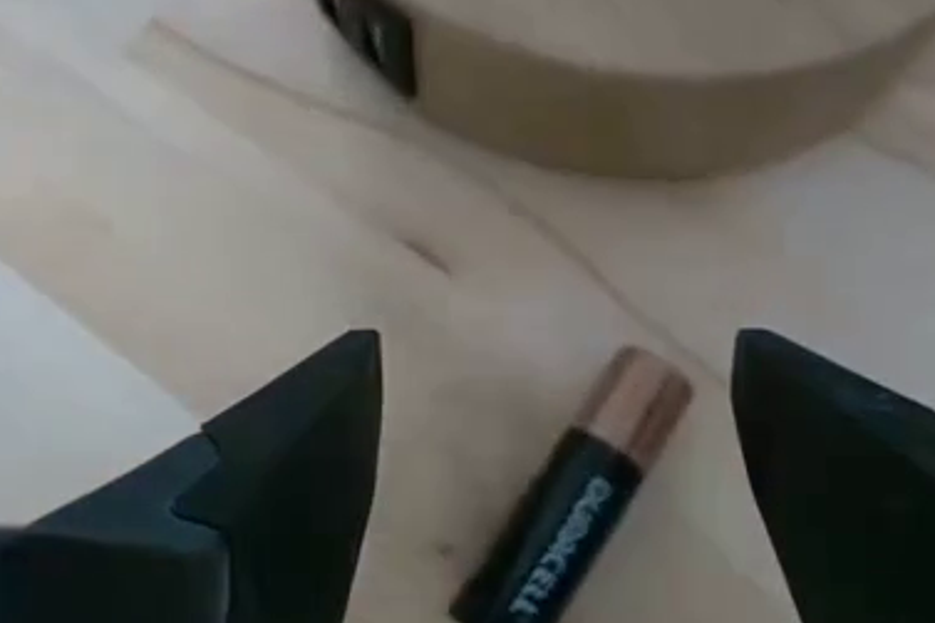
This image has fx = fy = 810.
Query: Say the move that gets the fingers lined up with the single black-and-copper battery. Answer in centimetres.
Result: 0.3 cm to the right and 2.1 cm down.
